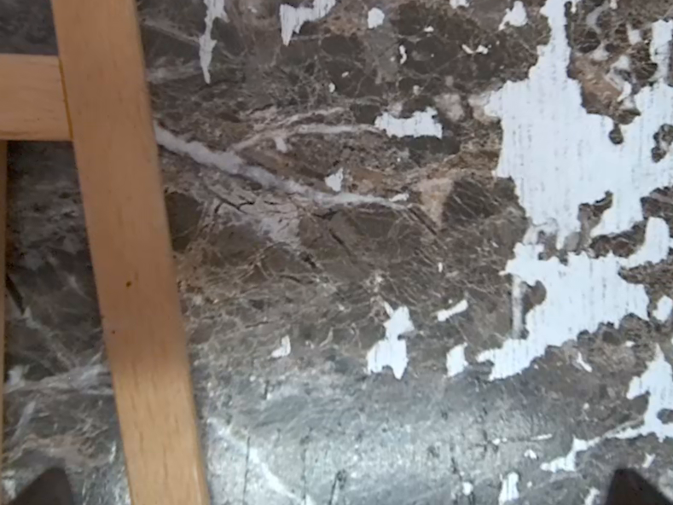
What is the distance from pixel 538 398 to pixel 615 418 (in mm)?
33

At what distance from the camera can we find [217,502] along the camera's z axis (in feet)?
0.619

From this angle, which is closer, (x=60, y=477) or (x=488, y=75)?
(x=60, y=477)

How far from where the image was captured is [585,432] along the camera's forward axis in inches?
8.55

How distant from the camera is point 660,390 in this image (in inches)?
8.78

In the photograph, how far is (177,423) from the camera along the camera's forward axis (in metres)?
0.154

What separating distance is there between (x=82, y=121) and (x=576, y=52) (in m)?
0.164

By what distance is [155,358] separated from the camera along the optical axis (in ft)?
0.491

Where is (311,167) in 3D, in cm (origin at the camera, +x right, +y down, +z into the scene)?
(-0.8, -2.6, 18.1)

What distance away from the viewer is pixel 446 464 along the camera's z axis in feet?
0.674

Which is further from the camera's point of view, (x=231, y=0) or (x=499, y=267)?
(x=499, y=267)

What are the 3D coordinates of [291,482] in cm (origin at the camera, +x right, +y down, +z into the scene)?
(-1.5, 6.7, 19.3)

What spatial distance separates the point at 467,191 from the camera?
19.5 centimetres

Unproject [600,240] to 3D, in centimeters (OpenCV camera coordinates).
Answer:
(9.6, -0.5, 21.0)

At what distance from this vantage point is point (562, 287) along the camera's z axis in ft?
0.682

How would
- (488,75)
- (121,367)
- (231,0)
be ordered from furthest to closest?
(488,75) → (231,0) → (121,367)

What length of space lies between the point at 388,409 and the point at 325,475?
2.8 cm

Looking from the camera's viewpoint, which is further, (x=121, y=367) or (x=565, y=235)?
(x=565, y=235)

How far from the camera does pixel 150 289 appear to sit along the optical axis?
0.146 metres

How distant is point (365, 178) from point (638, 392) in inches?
5.09

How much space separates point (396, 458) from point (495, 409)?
0.038 metres

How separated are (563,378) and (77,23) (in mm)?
189

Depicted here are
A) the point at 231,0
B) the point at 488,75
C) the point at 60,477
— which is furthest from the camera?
the point at 488,75
